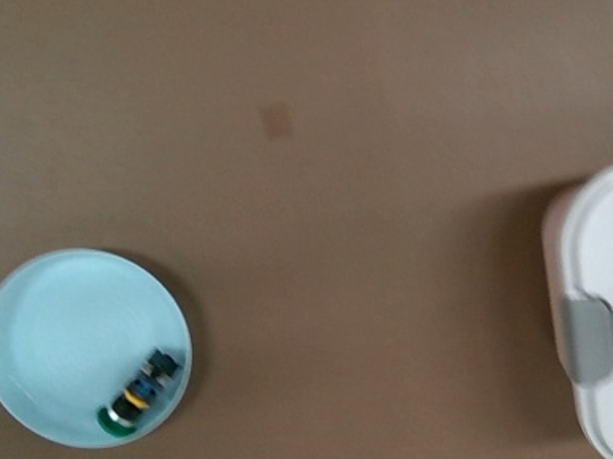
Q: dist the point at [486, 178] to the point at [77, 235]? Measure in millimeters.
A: Somewhere around 382 mm.
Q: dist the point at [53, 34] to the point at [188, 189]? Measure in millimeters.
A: Somewhere around 178 mm.
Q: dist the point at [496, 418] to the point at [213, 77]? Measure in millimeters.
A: Somewhere around 420 mm.
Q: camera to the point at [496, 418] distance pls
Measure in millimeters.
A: Estimated at 584 mm.
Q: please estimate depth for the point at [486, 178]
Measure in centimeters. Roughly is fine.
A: Depth: 56 cm.
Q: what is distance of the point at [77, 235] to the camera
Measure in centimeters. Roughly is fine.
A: About 60 cm.
